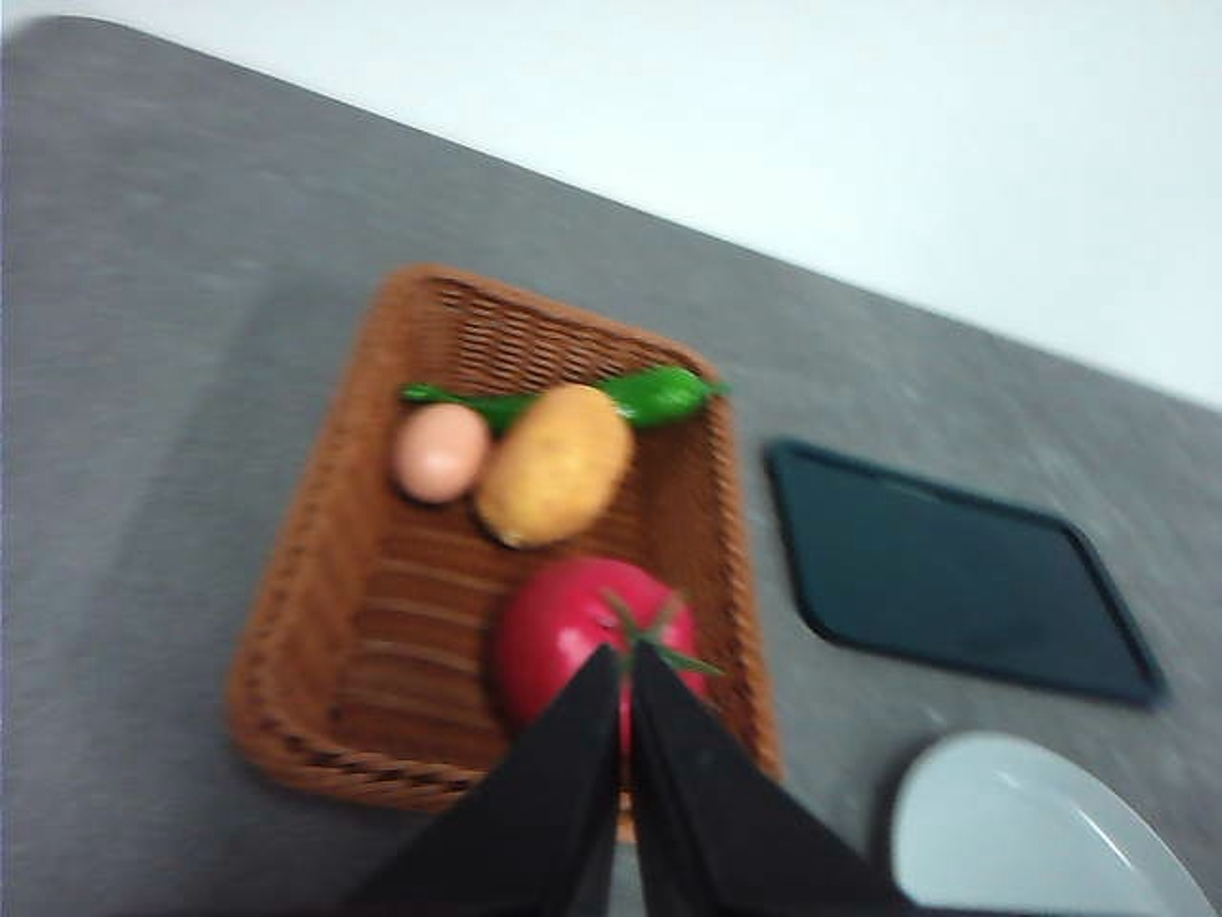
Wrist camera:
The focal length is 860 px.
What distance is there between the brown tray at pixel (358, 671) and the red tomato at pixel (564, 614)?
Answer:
Approximately 93 mm.
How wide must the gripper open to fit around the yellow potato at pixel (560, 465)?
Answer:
Approximately 57 mm.
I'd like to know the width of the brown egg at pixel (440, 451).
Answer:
Approximately 41 mm.
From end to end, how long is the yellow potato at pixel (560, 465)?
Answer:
Approximately 88 mm.
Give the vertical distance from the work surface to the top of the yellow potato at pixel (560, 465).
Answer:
Approximately 79 mm.
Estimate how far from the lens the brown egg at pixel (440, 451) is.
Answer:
Approximately 396 mm.
